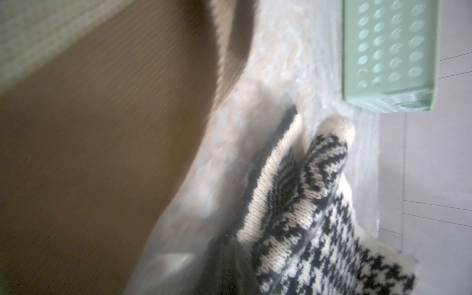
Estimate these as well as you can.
With depth held fixed, what translation aligns the gripper with the cloth near column 312, row 252?
=> 6.1 centimeters right, 3.4 centimeters down.
With depth held fixed, what translation aligns the gripper with the mint-green basket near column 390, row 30?
=> 18.0 centimeters right, 11.8 centimeters up.
Along the approach axis only, how far from the fingertips to the cloth near column 312, row 252?
=> 1.7 centimeters.
would 12 centimeters of forward travel leave the gripper short of the mint-green basket
Write 1 for yes and 0 for no.
=> 1
